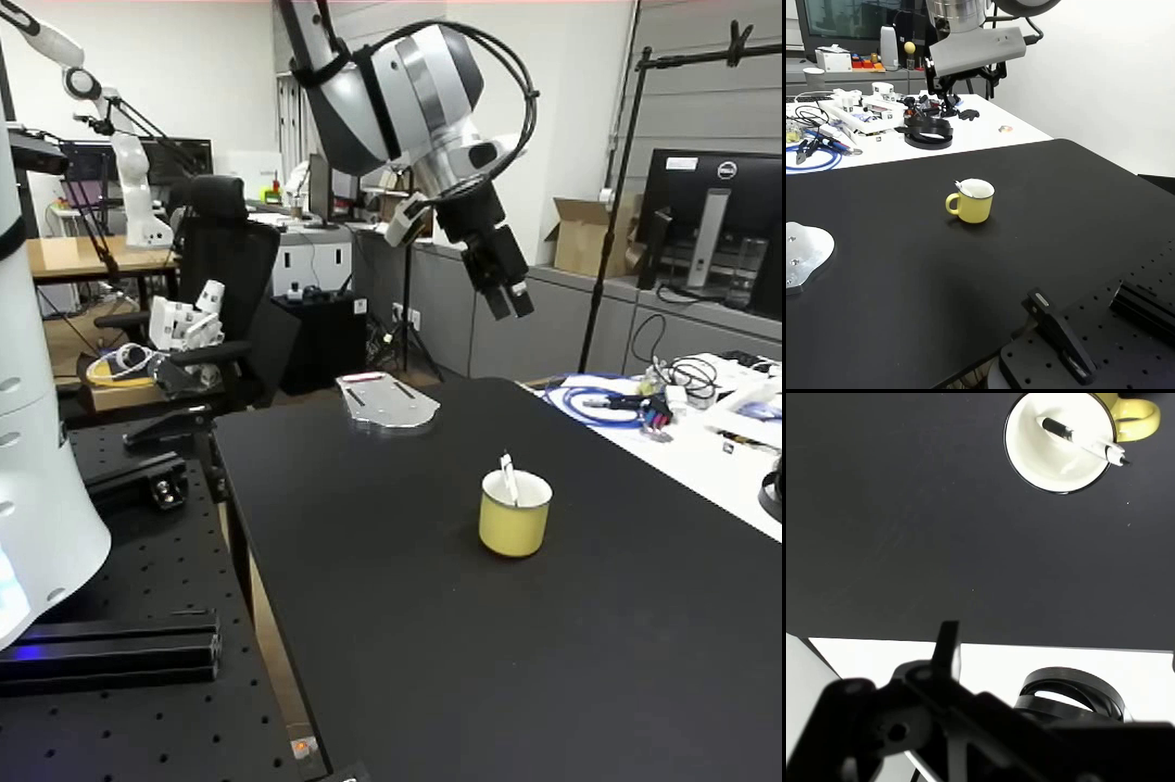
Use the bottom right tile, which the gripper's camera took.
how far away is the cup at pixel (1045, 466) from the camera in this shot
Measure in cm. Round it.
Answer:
37 centimeters.
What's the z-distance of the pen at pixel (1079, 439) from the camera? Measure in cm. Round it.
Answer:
35 centimeters or so.
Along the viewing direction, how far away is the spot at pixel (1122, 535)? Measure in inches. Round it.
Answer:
Around 19 inches.
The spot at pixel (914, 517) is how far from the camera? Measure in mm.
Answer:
Roughly 568 millimeters.
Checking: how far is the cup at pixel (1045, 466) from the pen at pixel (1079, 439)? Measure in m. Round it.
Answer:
Roughly 0.04 meters in a straight line.
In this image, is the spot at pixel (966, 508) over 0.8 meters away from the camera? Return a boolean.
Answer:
False
